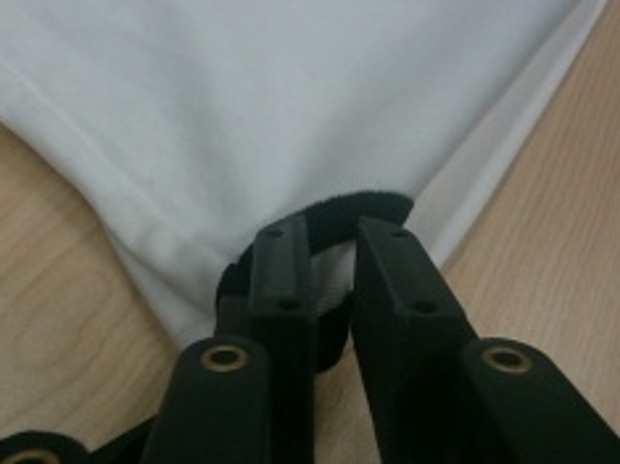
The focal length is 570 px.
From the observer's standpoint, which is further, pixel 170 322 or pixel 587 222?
pixel 587 222

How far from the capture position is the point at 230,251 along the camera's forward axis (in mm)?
99

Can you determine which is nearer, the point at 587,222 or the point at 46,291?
the point at 46,291

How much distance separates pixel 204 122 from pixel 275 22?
0.162 feet

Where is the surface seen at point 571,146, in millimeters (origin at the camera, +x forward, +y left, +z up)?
(173, -77, 25)

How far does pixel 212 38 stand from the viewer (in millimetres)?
142

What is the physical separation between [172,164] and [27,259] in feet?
0.141

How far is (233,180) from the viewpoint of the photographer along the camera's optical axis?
4.23 inches

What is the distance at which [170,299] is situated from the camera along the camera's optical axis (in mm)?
100

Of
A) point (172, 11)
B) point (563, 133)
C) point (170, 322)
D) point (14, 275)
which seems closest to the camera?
point (170, 322)

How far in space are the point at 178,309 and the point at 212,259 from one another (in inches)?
0.44

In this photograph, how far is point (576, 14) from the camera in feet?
0.691

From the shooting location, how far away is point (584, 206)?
0.161 meters

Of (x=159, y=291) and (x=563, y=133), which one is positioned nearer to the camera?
(x=159, y=291)

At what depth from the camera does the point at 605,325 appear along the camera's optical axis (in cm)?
14.1

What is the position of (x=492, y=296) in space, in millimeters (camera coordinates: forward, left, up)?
(140, -43, -15)

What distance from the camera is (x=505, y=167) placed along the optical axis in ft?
0.533

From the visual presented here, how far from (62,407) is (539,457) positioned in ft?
0.294

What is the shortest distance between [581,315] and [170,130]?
105 mm

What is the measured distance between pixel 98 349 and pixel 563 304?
0.108 metres

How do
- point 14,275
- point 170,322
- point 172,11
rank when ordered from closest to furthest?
point 170,322 → point 14,275 → point 172,11

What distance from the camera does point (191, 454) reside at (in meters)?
0.053

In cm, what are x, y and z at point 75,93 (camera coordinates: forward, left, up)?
(12.0, 5.1, 3.0)
